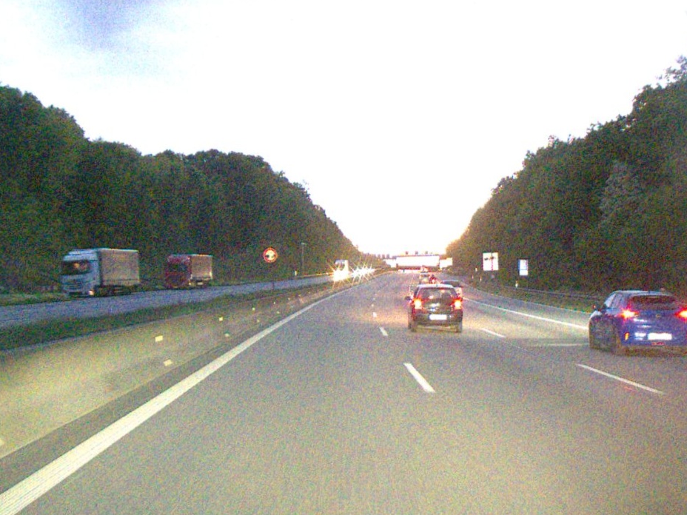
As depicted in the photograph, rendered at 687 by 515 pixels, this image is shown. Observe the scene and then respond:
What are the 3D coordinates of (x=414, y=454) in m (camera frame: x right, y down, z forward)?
(0.65, 1.73, 10.93)

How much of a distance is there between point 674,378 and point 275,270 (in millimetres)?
48017

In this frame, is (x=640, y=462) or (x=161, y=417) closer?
(x=640, y=462)

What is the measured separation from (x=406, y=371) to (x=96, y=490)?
12.8m

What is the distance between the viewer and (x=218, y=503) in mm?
8387

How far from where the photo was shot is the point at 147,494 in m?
8.68

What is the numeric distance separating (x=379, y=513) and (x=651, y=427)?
597 cm

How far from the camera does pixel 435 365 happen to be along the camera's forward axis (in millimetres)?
22720

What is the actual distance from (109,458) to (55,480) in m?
1.26

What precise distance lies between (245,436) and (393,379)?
756cm

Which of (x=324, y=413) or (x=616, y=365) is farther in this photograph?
(x=616, y=365)

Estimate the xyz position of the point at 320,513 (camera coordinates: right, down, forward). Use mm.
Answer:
(-156, 1642, 8027)

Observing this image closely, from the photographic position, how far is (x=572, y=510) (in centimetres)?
825

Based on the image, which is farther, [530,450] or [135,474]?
[530,450]

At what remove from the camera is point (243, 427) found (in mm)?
12867

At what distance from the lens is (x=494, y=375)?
2049cm

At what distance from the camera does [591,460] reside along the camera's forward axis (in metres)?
10.6

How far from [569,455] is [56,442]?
4.84 meters

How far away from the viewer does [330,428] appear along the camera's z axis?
1289 cm

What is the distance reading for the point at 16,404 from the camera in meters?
11.3

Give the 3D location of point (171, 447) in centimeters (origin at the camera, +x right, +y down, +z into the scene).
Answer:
(-161, 170, 1120)

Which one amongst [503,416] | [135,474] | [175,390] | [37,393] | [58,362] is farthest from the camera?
[175,390]

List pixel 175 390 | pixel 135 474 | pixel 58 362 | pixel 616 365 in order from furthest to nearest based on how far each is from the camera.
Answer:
pixel 616 365 → pixel 175 390 → pixel 58 362 → pixel 135 474
